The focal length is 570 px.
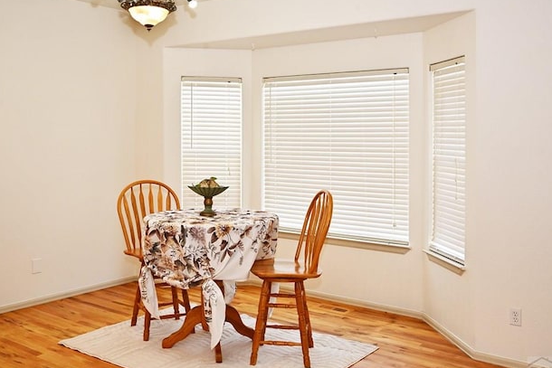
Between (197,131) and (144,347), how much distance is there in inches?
83.1

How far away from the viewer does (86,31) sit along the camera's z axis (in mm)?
4788

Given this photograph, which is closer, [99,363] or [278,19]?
[99,363]

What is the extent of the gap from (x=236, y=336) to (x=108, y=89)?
254 cm

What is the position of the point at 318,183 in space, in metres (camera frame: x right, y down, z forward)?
(0.35, -0.01, 4.70)

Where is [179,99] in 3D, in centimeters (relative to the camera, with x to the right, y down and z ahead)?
(-85, -75, 498)

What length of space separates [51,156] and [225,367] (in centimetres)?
239

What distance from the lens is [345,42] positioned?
14.7ft

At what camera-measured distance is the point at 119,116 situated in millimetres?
5082

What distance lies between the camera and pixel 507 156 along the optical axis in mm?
3232

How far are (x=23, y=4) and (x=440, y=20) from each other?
3094 mm

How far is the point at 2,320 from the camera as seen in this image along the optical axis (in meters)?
4.08

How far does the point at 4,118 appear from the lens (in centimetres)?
423

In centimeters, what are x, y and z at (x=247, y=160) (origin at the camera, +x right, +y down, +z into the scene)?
(-26, -21, 506)

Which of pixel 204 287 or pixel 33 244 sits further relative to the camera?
pixel 33 244

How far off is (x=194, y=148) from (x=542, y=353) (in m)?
3.16

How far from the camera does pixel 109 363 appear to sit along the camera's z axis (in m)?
3.30

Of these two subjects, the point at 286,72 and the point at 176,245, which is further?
the point at 286,72

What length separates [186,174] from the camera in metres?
5.04

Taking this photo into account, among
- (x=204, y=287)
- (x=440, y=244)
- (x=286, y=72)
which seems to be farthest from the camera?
(x=286, y=72)

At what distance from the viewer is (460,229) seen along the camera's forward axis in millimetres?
3635

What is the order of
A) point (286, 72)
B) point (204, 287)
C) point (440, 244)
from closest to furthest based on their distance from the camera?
1. point (204, 287)
2. point (440, 244)
3. point (286, 72)

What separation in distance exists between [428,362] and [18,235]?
313 centimetres
